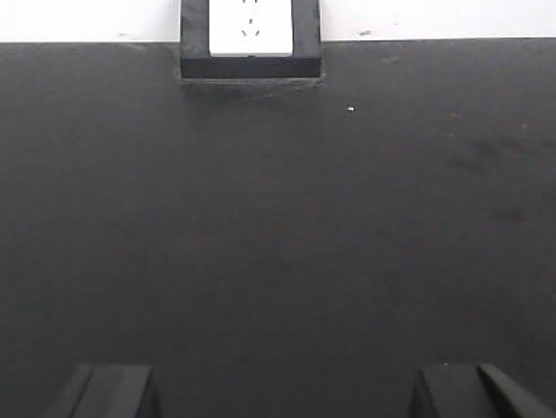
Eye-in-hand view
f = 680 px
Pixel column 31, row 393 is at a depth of 40.4 centimetres.
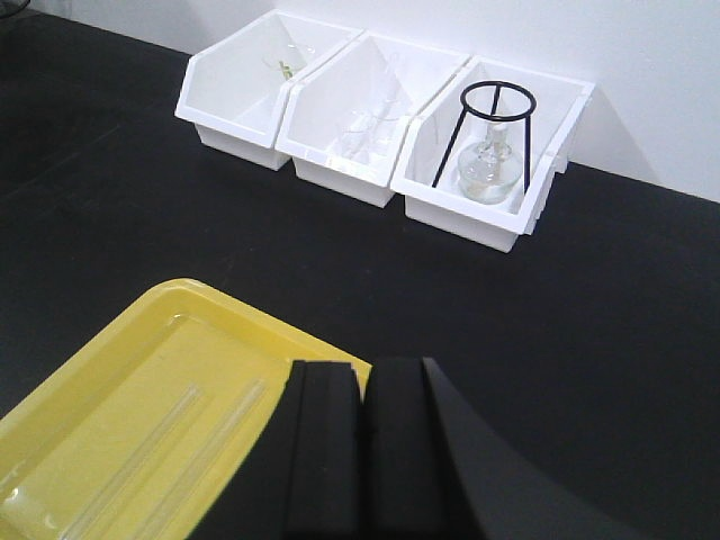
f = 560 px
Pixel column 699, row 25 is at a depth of 58.0 centimetres.
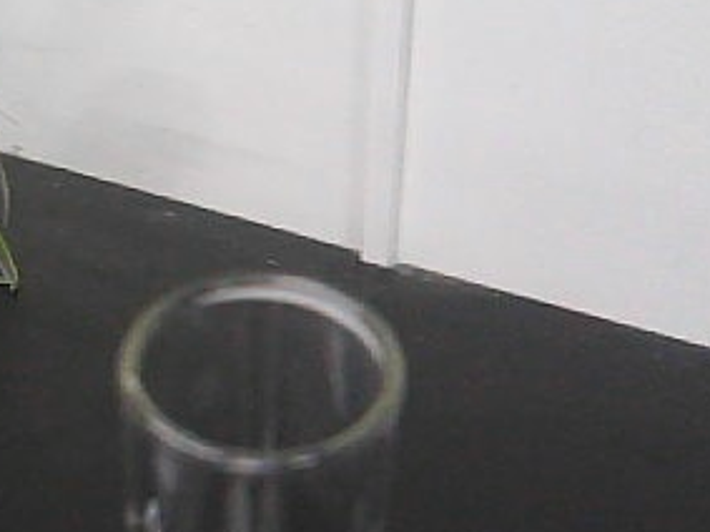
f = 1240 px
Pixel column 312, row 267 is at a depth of 95.7 centimetres.
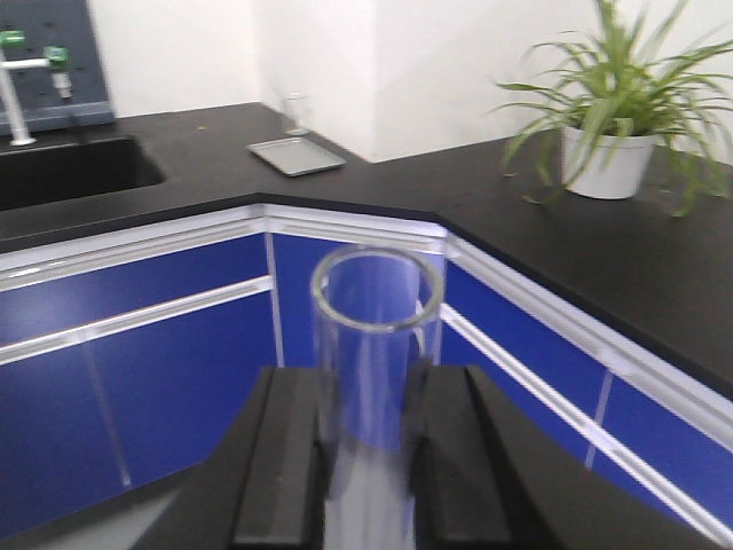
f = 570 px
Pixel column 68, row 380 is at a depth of 110.6 centimetres.
